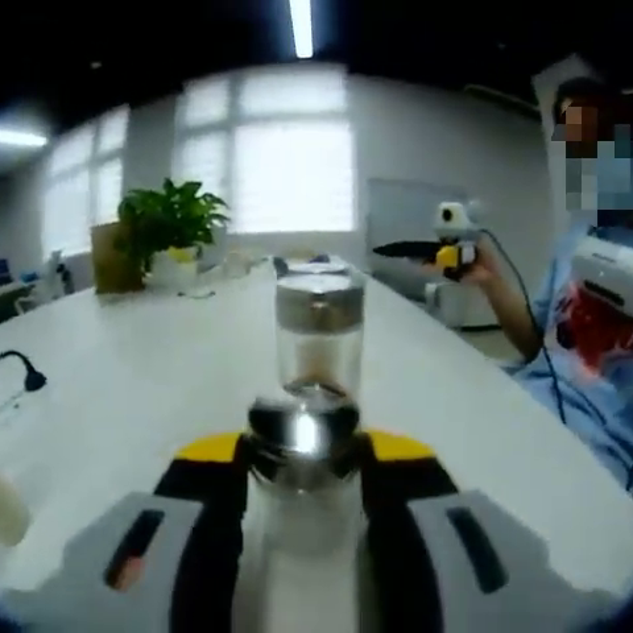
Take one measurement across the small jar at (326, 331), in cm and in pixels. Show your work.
Real span ≈ 5.0 cm
Opposite edges: (277, 329), (361, 333)
Apparent span = √((361 - 277)² + (333 - 329)²) = 84 px
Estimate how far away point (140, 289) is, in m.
0.847
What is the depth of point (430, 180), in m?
2.161
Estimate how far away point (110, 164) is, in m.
2.179
